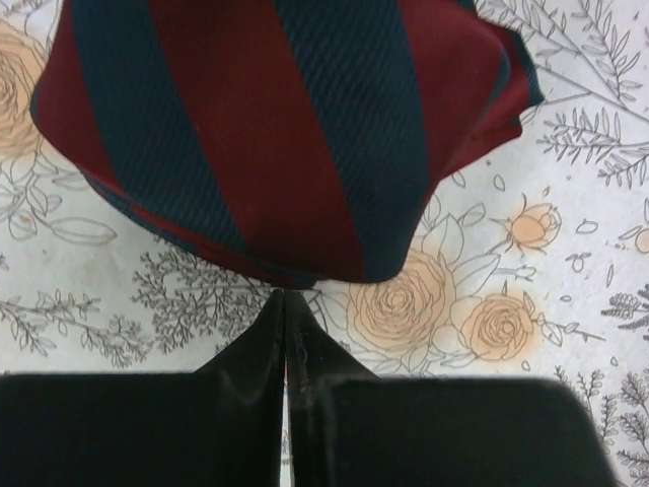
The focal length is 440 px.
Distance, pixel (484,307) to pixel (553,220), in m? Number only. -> 0.040
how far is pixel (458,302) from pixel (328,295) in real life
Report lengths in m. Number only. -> 0.049
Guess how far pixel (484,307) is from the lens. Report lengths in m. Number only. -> 0.167
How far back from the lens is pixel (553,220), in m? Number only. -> 0.166
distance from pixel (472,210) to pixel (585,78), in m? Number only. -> 0.060
